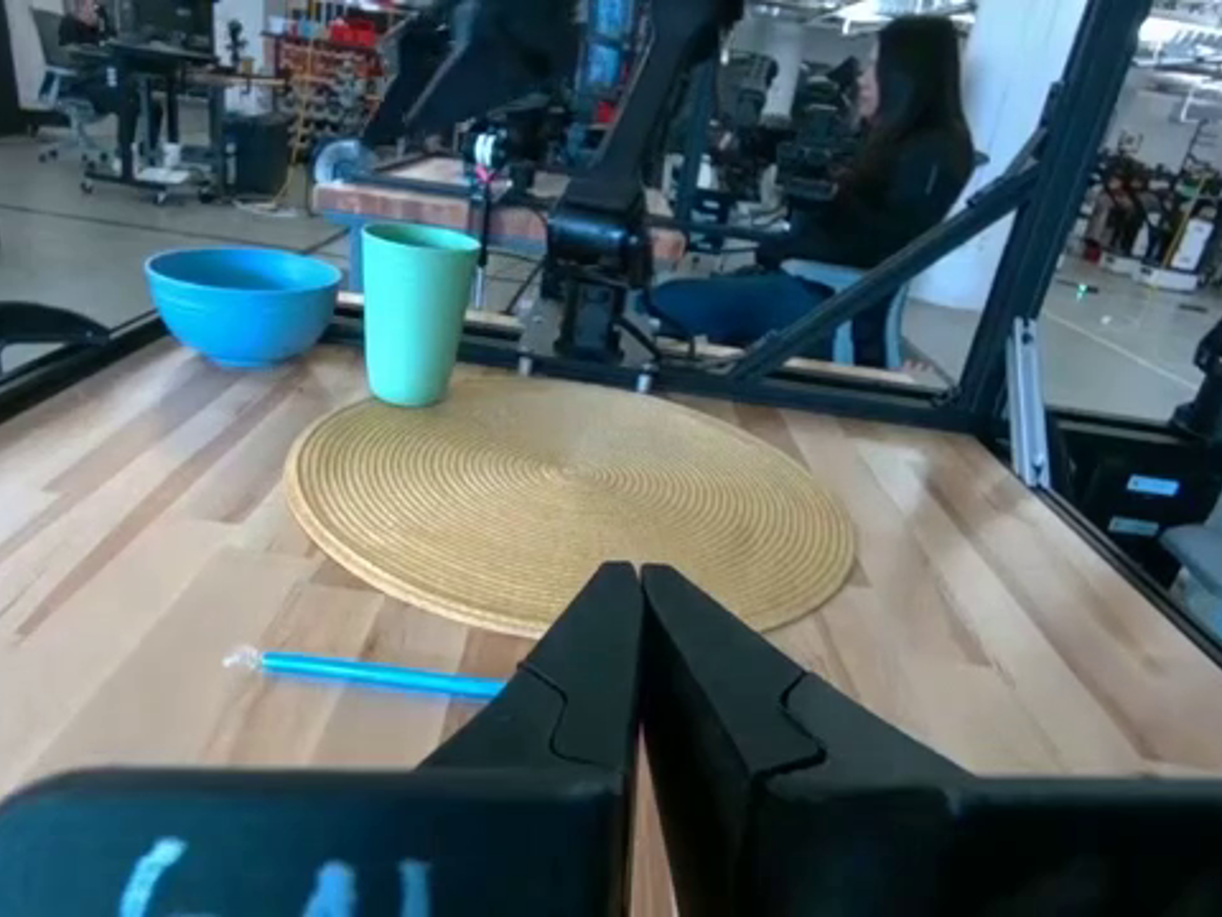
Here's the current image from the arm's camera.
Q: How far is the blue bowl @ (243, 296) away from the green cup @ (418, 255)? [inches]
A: The actual distance between the blue bowl @ (243, 296) and the green cup @ (418, 255) is close to 5.9 in.
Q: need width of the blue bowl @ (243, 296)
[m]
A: The blue bowl @ (243, 296) is approximately 0.132 m in width.
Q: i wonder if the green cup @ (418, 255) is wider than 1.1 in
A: yep
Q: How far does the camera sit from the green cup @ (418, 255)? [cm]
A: From where the picture was taken, the green cup @ (418, 255) is about 57.9 cm away.
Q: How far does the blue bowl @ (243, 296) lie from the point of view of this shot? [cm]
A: The distance between the lens and the blue bowl @ (243, 296) is 62.2 cm.
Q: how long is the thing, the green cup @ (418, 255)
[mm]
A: The physical length of the green cup @ (418, 255) comes to roughly 138 mm.
